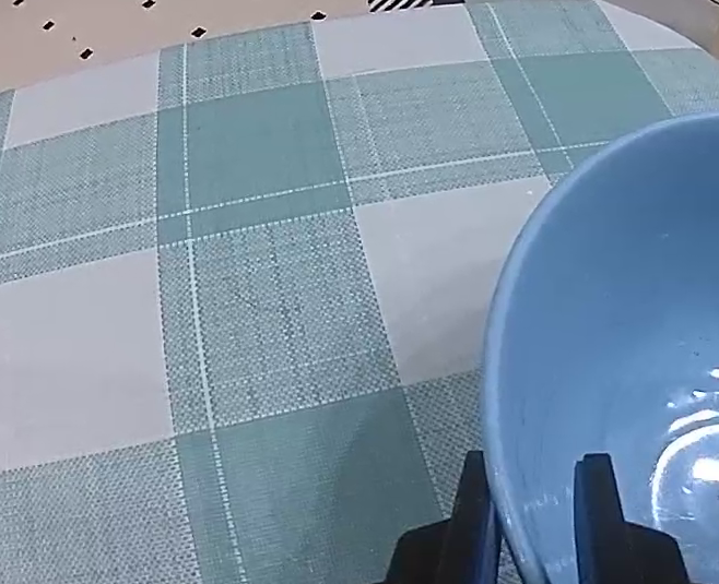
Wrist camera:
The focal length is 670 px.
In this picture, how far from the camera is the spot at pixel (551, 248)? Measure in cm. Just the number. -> 14.8
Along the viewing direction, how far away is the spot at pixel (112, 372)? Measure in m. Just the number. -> 0.254
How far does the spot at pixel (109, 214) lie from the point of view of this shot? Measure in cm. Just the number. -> 29.6
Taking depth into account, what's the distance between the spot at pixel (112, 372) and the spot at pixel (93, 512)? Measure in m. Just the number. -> 0.055
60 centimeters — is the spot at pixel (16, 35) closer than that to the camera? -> no
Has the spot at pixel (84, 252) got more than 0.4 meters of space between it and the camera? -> no
